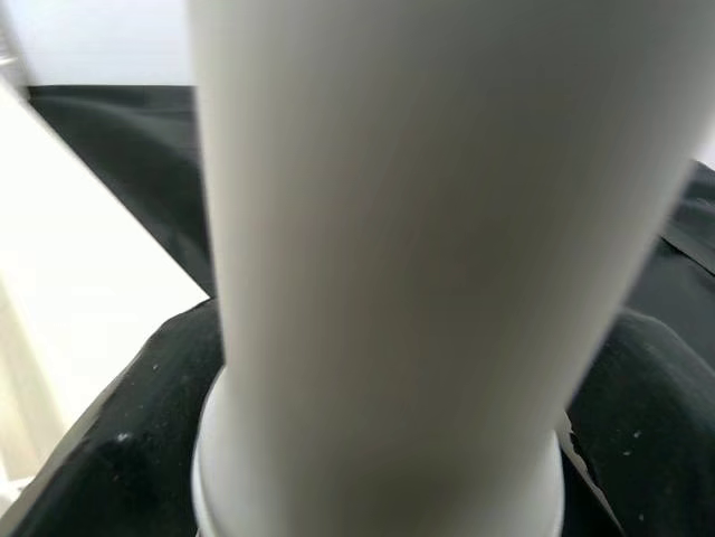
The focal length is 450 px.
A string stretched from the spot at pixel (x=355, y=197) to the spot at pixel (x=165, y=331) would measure 4.0 centimeters.
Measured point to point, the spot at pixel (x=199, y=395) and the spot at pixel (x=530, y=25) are 5.9 centimeters apart.
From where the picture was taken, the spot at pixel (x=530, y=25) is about 4.5 centimeters away.
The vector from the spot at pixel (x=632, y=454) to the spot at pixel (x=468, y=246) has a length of 4.0 centimeters.
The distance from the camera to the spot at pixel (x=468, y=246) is 5.1 centimeters.
